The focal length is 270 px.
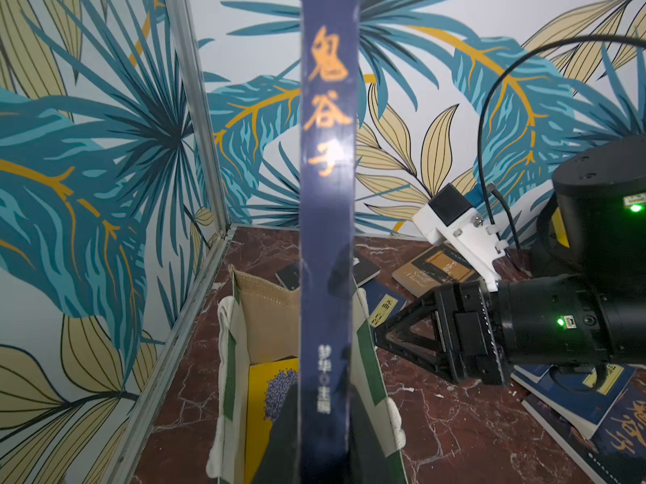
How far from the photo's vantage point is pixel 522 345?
0.185 m

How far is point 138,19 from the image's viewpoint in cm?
41.6

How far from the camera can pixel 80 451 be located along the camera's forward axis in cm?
36.6

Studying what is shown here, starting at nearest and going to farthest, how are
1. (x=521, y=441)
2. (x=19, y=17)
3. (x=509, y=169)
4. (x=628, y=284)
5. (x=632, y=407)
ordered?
(x=628, y=284) < (x=19, y=17) < (x=521, y=441) < (x=632, y=407) < (x=509, y=169)

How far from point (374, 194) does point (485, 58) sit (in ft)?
1.174

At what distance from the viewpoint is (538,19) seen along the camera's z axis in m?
0.520

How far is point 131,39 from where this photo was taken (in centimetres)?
40.5

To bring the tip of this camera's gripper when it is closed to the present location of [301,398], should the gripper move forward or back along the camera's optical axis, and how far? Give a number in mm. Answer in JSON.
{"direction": "back", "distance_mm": 35}

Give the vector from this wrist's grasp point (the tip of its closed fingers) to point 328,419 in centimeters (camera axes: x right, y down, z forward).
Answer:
(0.1, -1.3, -3.5)

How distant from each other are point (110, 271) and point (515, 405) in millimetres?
698

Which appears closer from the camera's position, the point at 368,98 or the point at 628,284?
the point at 628,284

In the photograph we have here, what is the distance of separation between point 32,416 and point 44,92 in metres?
0.329

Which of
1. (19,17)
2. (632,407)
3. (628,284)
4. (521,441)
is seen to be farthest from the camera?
(632,407)

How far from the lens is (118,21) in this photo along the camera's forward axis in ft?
1.239

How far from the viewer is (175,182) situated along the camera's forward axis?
559mm

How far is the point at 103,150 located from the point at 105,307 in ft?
0.685

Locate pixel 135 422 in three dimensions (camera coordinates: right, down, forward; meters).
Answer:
(-0.315, 0.284, 0.454)

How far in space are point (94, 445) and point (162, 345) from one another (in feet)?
0.587

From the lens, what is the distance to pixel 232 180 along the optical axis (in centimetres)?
73.2

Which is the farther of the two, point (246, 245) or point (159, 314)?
point (246, 245)

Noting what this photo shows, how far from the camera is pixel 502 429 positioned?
1.485 feet

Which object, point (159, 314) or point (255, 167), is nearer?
point (159, 314)

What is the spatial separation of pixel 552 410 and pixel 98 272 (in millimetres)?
749

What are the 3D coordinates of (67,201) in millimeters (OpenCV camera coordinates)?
(-303, -45, 319)

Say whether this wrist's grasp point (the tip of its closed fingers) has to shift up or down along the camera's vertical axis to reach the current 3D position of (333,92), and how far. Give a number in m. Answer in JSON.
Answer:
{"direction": "up", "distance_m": 0.077}

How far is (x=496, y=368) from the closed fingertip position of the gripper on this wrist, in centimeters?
14.0

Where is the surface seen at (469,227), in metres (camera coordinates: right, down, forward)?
(0.124, -0.011, 0.230)
